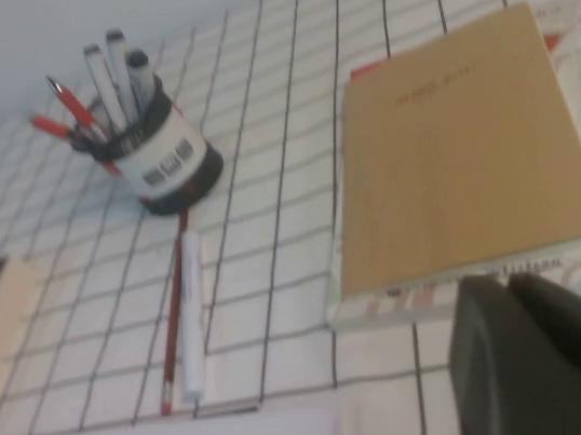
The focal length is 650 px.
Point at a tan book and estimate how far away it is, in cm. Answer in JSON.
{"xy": [464, 147], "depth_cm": 39.8}
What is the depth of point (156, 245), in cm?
54.7
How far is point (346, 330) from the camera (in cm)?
38.4
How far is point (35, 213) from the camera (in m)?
0.708
